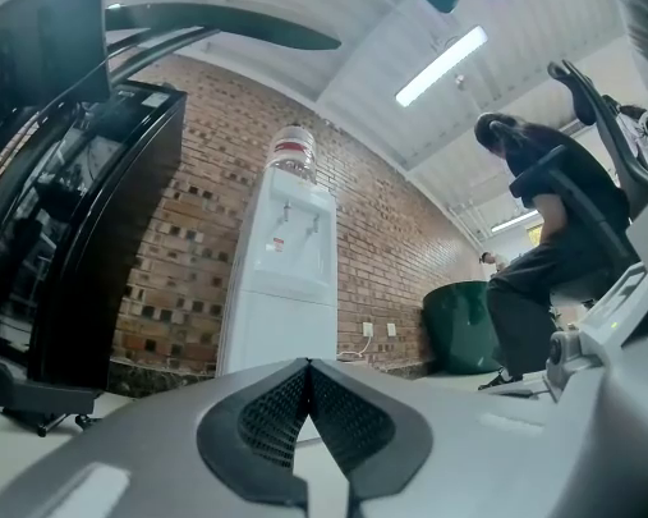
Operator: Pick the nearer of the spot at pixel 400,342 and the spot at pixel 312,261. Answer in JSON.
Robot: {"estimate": "spot at pixel 312,261"}
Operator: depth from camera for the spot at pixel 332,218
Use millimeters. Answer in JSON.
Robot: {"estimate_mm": 699}
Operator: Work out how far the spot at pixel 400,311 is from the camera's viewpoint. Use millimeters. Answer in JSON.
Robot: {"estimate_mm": 1450}
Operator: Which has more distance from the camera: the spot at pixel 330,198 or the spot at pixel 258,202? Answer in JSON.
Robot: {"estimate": "spot at pixel 330,198"}
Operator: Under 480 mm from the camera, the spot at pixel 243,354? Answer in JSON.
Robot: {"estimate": true}
